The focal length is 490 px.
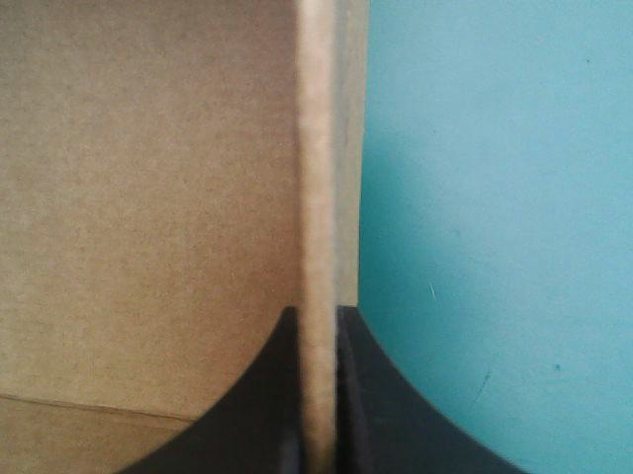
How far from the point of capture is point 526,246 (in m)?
0.279

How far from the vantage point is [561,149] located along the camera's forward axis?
27.9 centimetres

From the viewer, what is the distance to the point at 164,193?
17.2 cm

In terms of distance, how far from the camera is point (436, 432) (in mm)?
70

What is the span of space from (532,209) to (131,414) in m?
0.229

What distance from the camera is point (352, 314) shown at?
113 millimetres

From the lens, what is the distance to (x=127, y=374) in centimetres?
18.5

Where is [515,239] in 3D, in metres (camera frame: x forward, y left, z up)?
(0.281, -0.114, -0.015)

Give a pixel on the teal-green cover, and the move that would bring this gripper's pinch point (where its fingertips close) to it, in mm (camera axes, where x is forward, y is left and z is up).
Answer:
[495,197], offset (163, -103, 42)

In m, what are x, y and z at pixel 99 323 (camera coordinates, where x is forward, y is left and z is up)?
(0.185, 0.081, -0.041)

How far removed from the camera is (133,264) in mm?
178

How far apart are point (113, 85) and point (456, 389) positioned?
23.7cm

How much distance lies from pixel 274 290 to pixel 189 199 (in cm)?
4.4

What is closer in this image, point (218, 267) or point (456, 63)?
point (218, 267)

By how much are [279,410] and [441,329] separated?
8.98 inches

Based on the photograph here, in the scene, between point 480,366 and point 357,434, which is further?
point 480,366

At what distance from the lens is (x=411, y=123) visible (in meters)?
0.299
